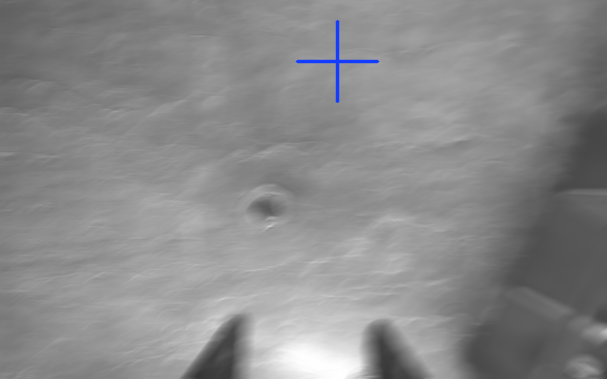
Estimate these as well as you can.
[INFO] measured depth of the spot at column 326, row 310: 159 mm
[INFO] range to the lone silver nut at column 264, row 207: 157 mm
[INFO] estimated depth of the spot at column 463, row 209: 159 mm
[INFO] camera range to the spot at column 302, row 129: 158 mm
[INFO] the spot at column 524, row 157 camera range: 159 mm
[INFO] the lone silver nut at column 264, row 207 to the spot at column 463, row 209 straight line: 131 mm
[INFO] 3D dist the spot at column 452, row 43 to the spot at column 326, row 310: 184 mm
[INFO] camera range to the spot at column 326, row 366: 159 mm
